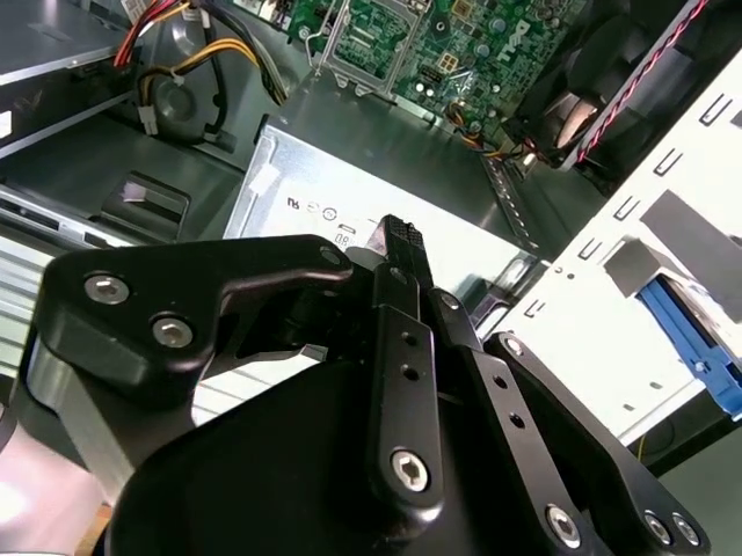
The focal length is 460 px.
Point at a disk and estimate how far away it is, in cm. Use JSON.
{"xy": [686, 334], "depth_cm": 31.3}
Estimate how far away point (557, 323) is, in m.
0.441
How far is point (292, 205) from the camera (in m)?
0.209
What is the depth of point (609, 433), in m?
0.099
